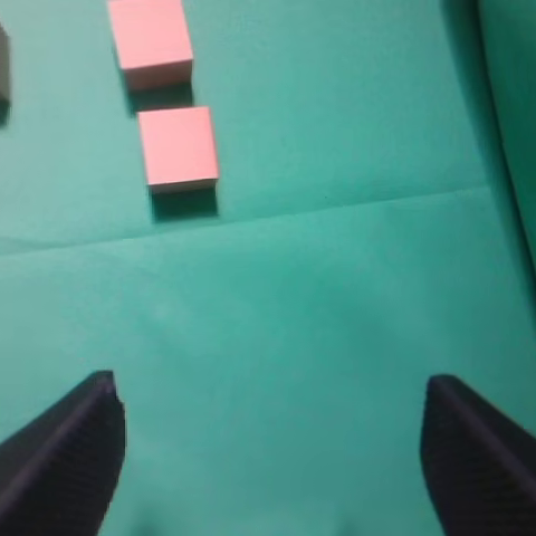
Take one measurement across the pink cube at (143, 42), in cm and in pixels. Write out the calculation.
Physical span ~ 2.9 cm
Edge pixels: (116, 47), (188, 34)
Span in the image = sqrt((188 - 116)**2 + (47 - 34)**2) = 73 px
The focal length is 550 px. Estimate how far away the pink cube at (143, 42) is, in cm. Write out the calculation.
Distance = focal length * physical span / span in the image = 550 * 2.9 / 73 = 21.8 cm
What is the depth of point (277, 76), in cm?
26.1
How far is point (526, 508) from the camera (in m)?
0.076
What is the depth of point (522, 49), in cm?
23.8
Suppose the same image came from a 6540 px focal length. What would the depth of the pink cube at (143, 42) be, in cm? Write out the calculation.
Distance = focal length * physical span / span in the image = 6540 * 2.9 / 73 = 259.8 cm
